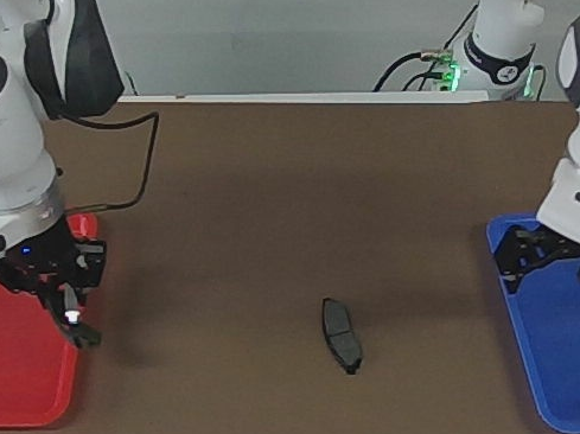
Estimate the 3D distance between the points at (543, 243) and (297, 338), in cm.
35.7
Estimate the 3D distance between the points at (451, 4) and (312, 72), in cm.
41.0
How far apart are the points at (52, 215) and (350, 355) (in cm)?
43.4
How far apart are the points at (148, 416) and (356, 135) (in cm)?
57.0
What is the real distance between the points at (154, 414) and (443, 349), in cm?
39.0
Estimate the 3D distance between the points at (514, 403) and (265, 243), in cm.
40.7
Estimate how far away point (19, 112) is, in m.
0.64
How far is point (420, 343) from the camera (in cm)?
98.7
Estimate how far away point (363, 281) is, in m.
1.04
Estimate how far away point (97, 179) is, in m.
1.14
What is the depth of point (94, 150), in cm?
117.5
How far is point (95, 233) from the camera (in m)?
1.06
